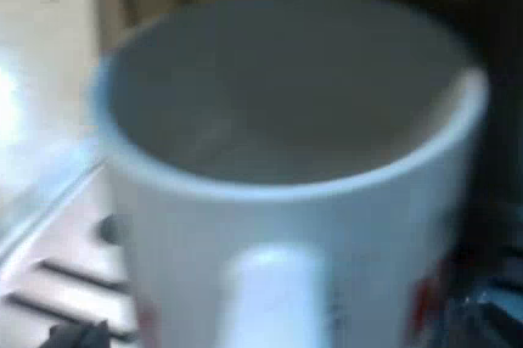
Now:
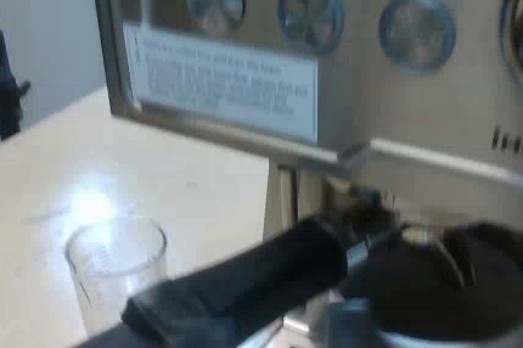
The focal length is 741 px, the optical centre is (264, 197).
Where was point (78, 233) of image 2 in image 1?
out of view
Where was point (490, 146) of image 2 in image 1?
out of view
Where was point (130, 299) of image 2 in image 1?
out of view
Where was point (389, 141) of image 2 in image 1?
out of view
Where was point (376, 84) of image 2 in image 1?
out of view
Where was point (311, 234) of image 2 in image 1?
out of view
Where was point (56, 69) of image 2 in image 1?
out of view
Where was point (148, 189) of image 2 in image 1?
out of view
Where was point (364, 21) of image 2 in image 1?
out of view
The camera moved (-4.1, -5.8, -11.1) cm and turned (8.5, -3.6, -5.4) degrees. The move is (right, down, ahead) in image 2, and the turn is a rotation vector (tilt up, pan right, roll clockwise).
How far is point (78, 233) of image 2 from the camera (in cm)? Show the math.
Same point in image 1: out of view, so can't triangulate
Depth by eye ≈ 39.8 cm
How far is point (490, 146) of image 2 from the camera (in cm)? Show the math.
Same point in image 1: out of view, so can't triangulate
Depth by eye ≈ 19.3 cm
